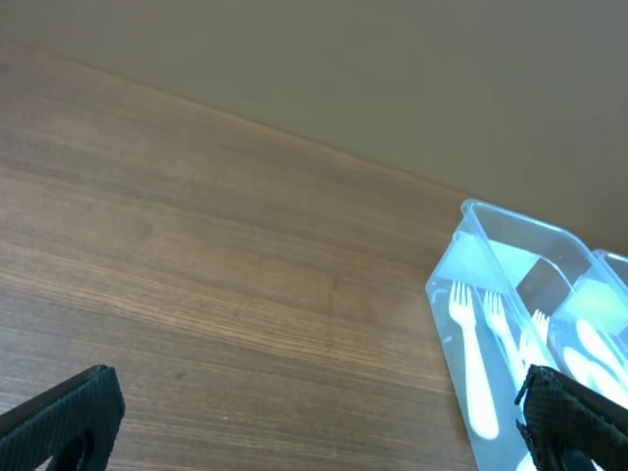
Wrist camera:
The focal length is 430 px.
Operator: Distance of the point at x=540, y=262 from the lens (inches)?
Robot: Approx. 16.2 inches.
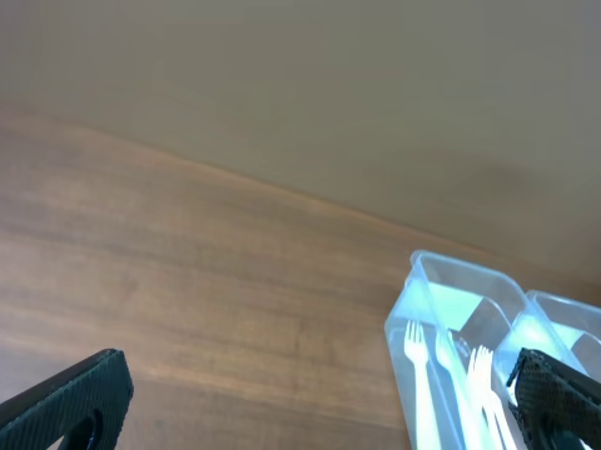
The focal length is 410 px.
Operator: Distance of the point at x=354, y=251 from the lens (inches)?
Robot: Approx. 22.3 inches.
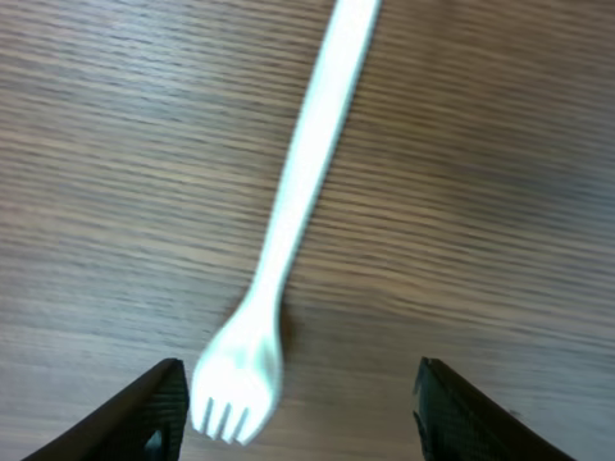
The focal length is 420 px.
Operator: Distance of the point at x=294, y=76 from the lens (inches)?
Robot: Approx. 4.7 inches.
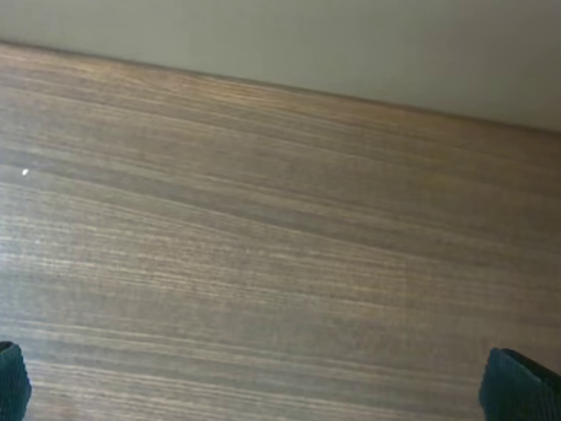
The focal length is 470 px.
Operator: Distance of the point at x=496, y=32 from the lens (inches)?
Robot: Approx. 12.9 inches.
